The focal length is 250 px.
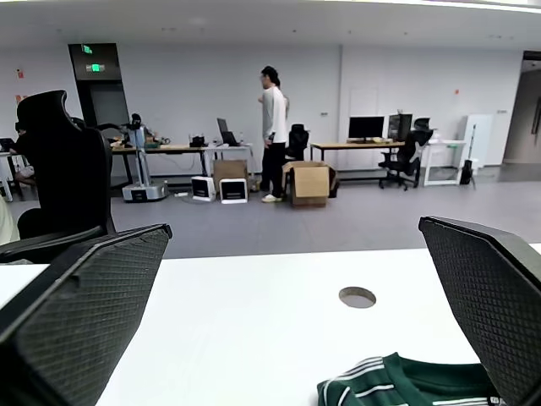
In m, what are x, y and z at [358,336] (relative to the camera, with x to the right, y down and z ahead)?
(0.088, 0.137, 0.294)

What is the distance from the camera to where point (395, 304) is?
34.4cm

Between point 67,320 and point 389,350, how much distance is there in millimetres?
301

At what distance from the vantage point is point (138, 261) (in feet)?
0.261

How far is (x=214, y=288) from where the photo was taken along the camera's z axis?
1.250ft

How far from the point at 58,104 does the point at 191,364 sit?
1102 mm

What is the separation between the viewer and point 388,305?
13.54 inches

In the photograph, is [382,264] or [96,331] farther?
[382,264]

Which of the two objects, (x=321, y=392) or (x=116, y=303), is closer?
(x=116, y=303)

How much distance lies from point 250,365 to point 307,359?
58 mm

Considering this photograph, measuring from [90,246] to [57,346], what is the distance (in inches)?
0.93

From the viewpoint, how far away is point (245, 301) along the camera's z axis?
35.2cm

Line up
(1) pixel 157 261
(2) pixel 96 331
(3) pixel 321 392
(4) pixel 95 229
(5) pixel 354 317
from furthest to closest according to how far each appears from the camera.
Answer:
(4) pixel 95 229
(5) pixel 354 317
(3) pixel 321 392
(1) pixel 157 261
(2) pixel 96 331

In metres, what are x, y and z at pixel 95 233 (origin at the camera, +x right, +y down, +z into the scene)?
(-0.654, 0.059, 0.897)

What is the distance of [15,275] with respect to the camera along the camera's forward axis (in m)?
0.460

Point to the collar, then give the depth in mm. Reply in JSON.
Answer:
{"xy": [405, 386], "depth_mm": 228}

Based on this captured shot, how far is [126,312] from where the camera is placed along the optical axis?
7.3cm

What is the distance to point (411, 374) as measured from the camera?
23.8cm
